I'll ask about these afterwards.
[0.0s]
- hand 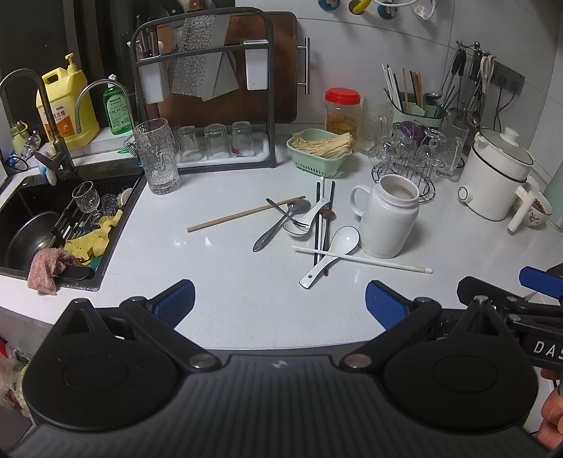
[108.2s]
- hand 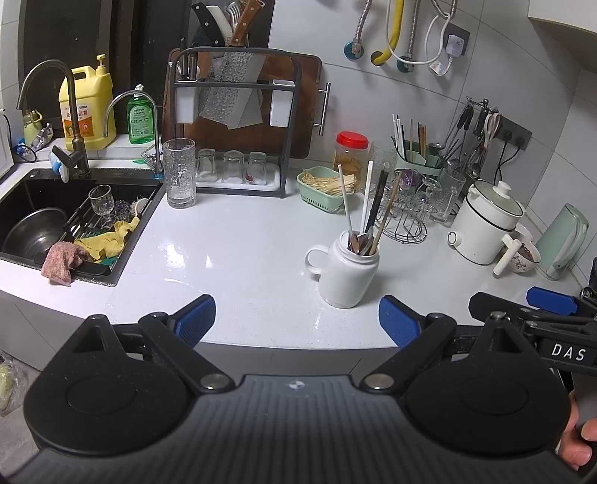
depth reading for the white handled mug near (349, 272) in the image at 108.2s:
0.439 meters
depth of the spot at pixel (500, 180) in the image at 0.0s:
0.424 meters
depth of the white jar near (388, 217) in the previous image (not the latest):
0.368 meters
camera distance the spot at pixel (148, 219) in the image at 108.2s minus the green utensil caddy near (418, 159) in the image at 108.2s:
-0.186 meters
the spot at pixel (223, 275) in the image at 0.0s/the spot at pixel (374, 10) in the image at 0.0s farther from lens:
the spot at pixel (374, 10) in the image at 0.0s
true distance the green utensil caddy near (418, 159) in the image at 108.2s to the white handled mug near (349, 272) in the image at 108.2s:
0.532 meters
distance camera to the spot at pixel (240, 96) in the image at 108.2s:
0.575 meters
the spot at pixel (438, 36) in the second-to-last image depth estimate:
0.510 meters
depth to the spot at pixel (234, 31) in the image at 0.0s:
0.494 meters
